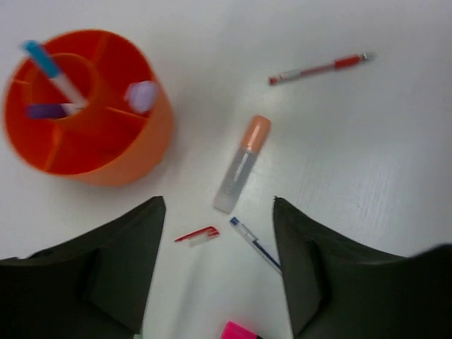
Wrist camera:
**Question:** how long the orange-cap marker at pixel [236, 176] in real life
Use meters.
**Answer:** 0.118

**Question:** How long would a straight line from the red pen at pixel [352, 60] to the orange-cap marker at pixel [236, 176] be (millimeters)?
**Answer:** 206

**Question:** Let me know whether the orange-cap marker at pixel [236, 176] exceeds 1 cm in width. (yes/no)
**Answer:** yes

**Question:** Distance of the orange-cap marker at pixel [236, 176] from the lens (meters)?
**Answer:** 0.318

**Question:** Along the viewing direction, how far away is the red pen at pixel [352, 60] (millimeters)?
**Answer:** 342

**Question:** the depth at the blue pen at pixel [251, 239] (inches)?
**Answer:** 12.2

